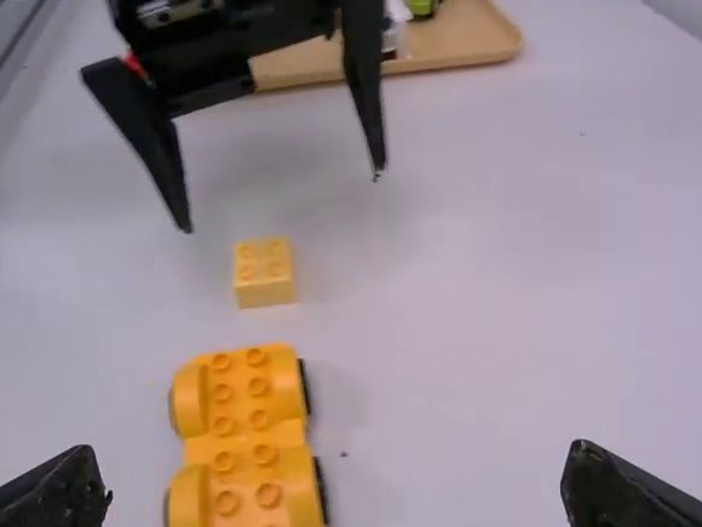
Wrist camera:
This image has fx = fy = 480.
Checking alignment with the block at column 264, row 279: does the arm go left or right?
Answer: left
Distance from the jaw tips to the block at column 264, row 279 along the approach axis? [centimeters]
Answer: 16.6
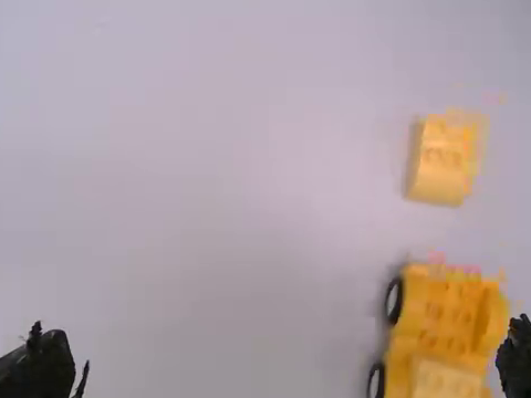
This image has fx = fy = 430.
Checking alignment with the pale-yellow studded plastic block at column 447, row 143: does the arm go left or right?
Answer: right
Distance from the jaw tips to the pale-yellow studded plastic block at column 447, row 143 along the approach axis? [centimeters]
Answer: 15.8
